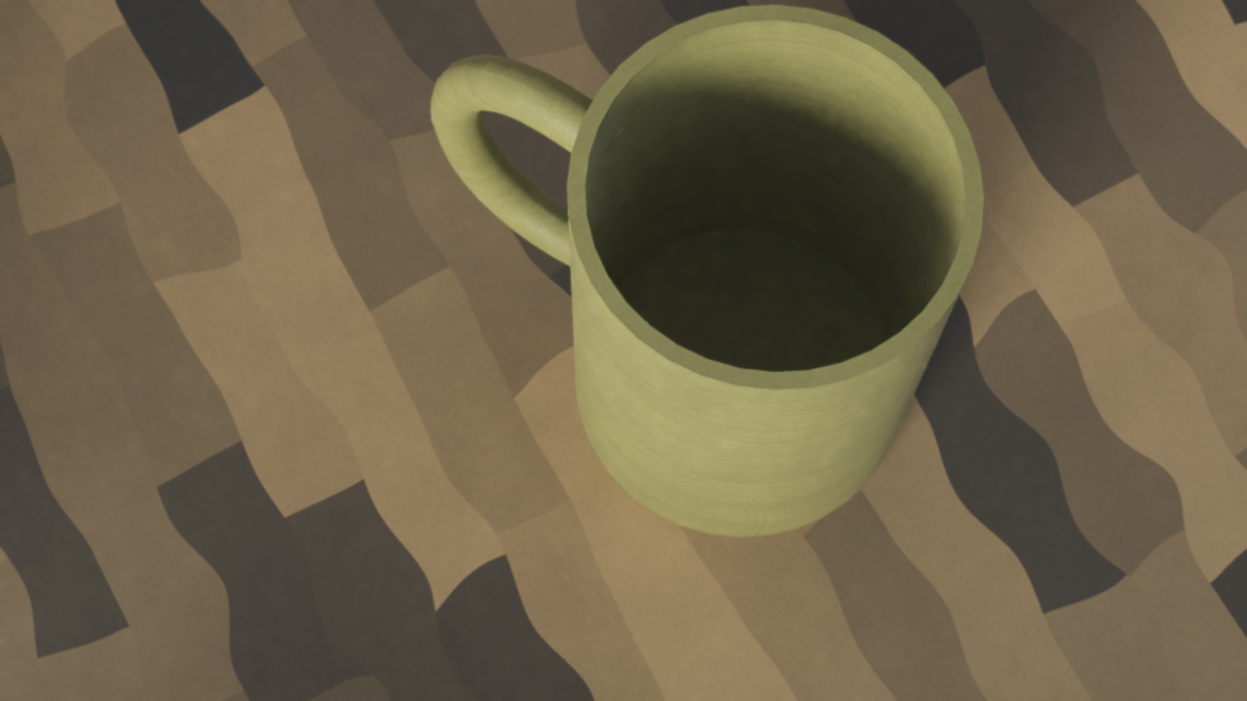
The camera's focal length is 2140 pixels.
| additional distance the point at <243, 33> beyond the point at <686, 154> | 6.3 cm |
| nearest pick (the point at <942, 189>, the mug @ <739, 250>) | The point at <942, 189> |
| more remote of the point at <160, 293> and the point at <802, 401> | The point at <160, 293> |
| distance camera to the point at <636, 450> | 40.7 cm |
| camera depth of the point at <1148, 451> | 44.5 cm |
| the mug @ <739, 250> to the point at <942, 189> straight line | 8.7 cm |
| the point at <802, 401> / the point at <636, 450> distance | 6.3 cm |
